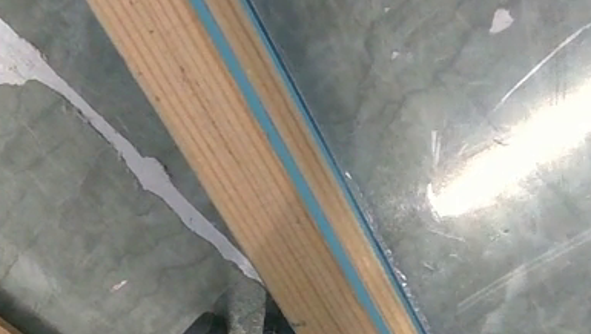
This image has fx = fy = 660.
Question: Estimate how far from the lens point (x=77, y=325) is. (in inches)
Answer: 5.8 inches or so.

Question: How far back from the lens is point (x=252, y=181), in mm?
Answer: It's about 120 millimetres away.

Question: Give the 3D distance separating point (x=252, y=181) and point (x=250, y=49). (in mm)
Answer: About 23 millimetres, straight-line.

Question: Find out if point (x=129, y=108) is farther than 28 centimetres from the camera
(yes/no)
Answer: no

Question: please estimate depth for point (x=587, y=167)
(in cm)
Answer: It's about 13.5 centimetres away.

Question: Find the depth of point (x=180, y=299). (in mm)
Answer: The depth is 145 millimetres.

